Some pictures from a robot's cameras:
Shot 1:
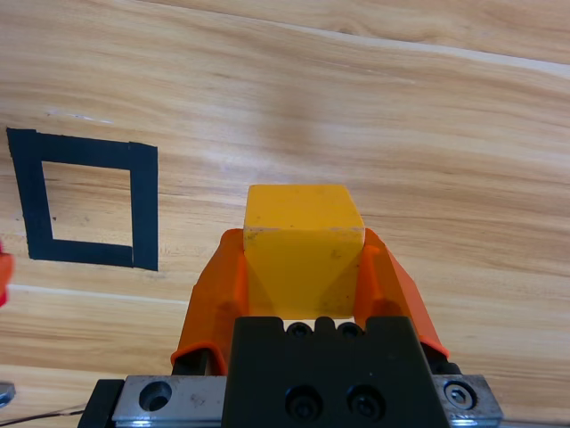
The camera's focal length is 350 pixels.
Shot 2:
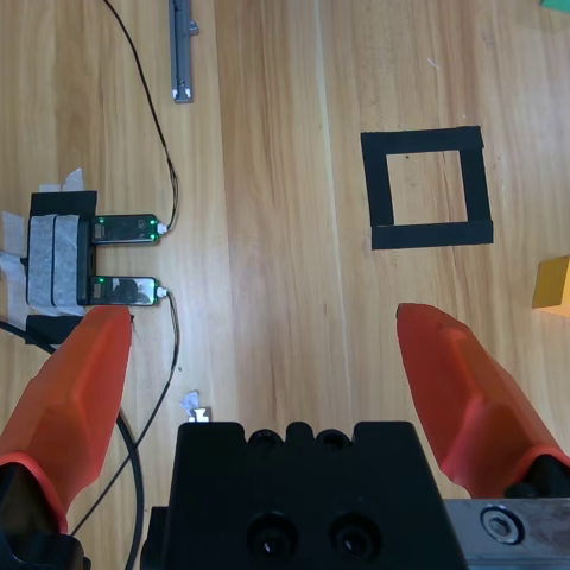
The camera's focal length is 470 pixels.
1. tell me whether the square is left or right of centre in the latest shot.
right
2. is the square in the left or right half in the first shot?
left
